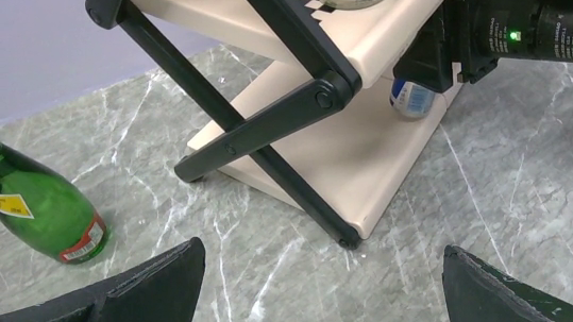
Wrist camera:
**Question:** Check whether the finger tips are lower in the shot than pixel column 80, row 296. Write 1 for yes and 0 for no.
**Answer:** 0.

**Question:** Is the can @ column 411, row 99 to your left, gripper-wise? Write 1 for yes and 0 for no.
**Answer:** 0

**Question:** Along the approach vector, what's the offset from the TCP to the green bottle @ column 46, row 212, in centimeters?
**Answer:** 15.1 centimeters along the approach axis.

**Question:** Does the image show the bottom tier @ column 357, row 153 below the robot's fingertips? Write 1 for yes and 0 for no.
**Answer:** 0.

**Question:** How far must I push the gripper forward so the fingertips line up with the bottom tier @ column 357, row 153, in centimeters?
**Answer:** It's 27.8 centimeters.

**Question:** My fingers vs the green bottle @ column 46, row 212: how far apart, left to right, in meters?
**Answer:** 0.266 meters to the left.

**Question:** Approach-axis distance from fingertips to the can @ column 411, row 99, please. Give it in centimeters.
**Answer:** Around 32.1 centimeters forward.

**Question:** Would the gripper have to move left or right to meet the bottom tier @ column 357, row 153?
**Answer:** I'm going with right.

